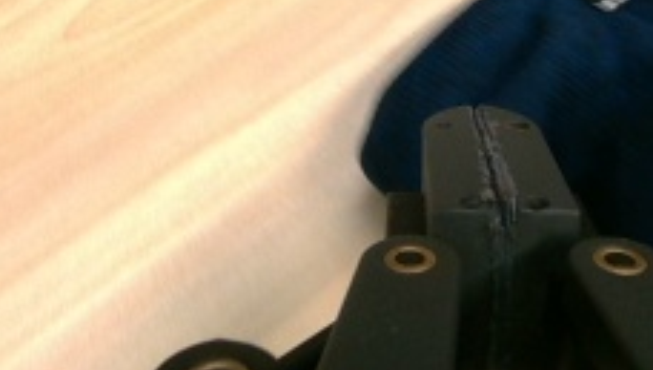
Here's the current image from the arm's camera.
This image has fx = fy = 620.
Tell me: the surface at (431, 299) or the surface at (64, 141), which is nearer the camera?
the surface at (431, 299)
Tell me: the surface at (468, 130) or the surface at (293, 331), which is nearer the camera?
the surface at (468, 130)
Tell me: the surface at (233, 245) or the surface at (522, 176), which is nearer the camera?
the surface at (522, 176)
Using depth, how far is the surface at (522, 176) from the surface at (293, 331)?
about 8.6 cm
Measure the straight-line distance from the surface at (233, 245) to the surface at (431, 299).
about 10.1 cm
